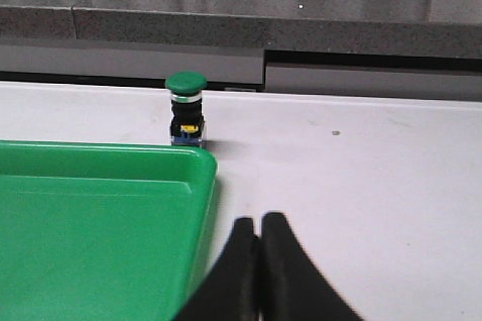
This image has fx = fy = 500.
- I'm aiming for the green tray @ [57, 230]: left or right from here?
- Left, as far as I can tell.
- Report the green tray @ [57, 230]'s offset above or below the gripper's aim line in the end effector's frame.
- Go 14.6 centimetres down.
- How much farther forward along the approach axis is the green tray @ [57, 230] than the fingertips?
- The green tray @ [57, 230]: 23.1 centimetres.
